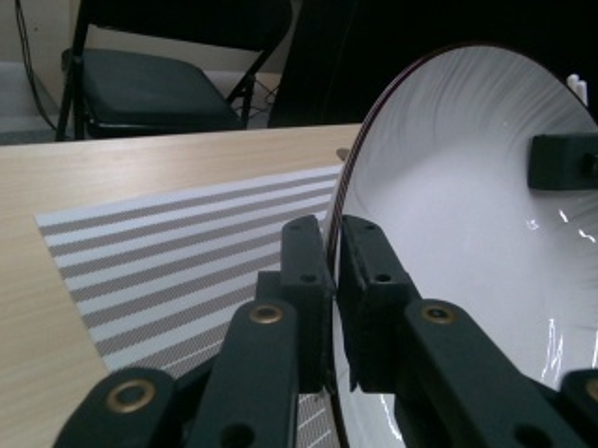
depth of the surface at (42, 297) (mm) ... 261
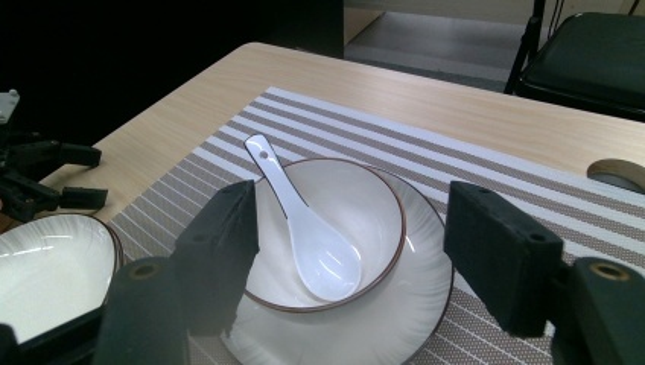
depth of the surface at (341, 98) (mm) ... 423
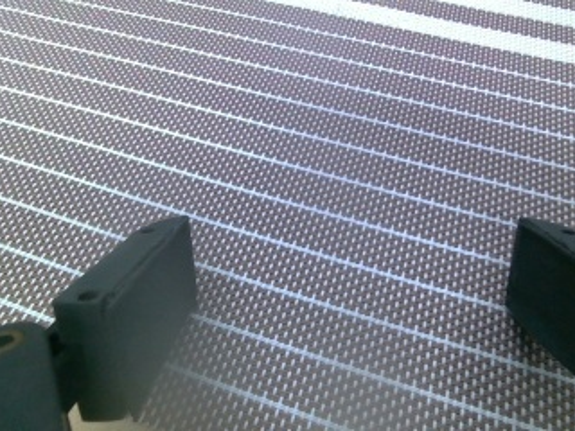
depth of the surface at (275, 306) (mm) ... 101
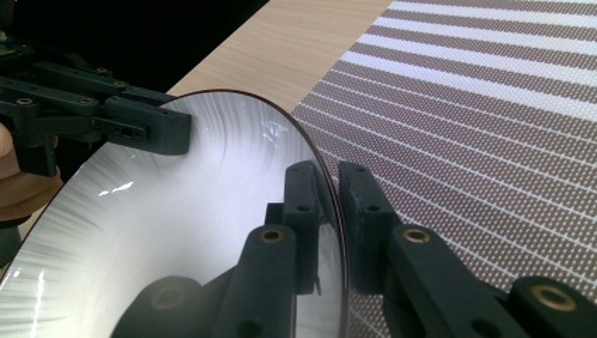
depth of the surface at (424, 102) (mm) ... 187
